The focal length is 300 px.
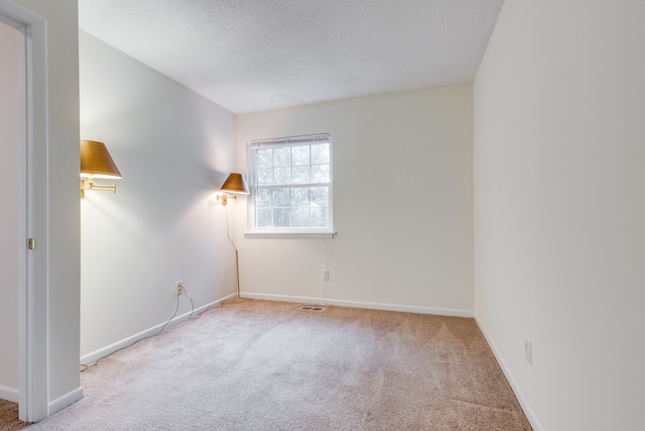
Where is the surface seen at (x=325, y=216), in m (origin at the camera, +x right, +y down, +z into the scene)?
(0.03, 0.01, 3.64)

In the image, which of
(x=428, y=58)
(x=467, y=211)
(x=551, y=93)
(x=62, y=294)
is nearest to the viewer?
(x=551, y=93)

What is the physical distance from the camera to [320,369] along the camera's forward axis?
2047 millimetres

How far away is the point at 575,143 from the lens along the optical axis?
1.07m

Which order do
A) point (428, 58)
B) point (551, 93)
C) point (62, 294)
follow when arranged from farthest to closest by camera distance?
point (428, 58) → point (62, 294) → point (551, 93)

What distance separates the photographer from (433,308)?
3172mm

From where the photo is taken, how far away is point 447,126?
3125mm

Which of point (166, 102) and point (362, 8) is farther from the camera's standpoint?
point (166, 102)

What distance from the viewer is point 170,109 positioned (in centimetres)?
293

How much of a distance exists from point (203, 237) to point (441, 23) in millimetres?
2986

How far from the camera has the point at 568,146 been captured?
3.67 ft

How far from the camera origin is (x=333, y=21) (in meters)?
2.08

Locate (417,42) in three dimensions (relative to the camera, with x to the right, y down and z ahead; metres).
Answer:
(0.76, -1.37, 2.36)

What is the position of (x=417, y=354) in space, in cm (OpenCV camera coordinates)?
(73, 106, 226)

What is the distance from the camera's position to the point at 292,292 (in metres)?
3.70

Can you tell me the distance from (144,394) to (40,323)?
69 cm

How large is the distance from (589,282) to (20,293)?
251cm

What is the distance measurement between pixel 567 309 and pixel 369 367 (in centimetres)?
133

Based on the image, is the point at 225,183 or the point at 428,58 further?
the point at 225,183

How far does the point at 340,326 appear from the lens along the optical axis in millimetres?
2863

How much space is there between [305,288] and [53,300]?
2.43 metres

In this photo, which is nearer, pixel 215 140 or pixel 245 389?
pixel 245 389

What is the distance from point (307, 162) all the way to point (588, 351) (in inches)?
123
